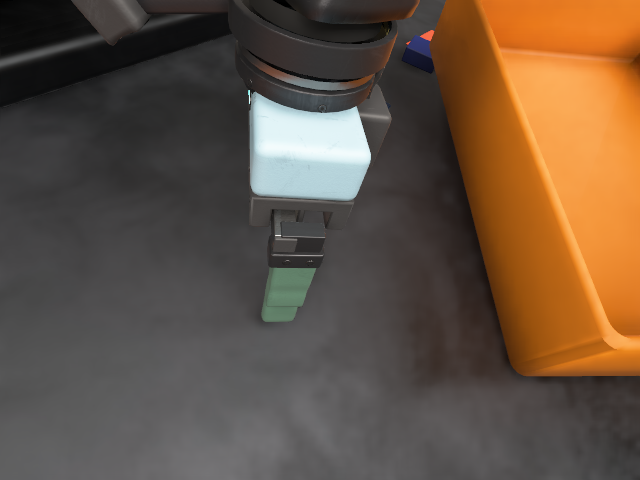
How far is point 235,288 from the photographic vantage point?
25.9 cm

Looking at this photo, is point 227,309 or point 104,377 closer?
point 104,377

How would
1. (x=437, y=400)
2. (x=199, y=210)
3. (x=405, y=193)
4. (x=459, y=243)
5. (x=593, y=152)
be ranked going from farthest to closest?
(x=593, y=152) > (x=405, y=193) > (x=459, y=243) > (x=199, y=210) > (x=437, y=400)

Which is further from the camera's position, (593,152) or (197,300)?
(593,152)

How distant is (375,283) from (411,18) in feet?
1.636

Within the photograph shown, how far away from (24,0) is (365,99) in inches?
14.35

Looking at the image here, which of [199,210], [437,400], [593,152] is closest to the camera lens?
[437,400]

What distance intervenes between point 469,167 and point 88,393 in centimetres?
32.8

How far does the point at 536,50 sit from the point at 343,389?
0.458 metres

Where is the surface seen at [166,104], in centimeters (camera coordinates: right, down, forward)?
(-14.7, -12.9, 35.3)

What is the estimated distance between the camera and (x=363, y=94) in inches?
6.37

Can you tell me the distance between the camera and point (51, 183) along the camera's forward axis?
10.89 inches

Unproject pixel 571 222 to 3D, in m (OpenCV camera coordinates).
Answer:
(0.224, -0.016, 0.329)

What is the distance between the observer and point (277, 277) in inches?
7.29

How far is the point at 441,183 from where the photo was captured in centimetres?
37.0

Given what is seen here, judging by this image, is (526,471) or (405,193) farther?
(405,193)

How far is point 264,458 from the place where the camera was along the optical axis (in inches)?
8.05

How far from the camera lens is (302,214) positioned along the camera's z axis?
17.0 cm

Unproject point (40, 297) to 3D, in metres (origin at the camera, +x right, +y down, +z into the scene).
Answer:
(-0.173, 0.036, 0.229)

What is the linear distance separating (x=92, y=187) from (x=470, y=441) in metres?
0.320

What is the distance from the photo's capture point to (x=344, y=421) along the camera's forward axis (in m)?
0.224

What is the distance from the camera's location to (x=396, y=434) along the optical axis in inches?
8.89

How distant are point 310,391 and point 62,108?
31.6 cm
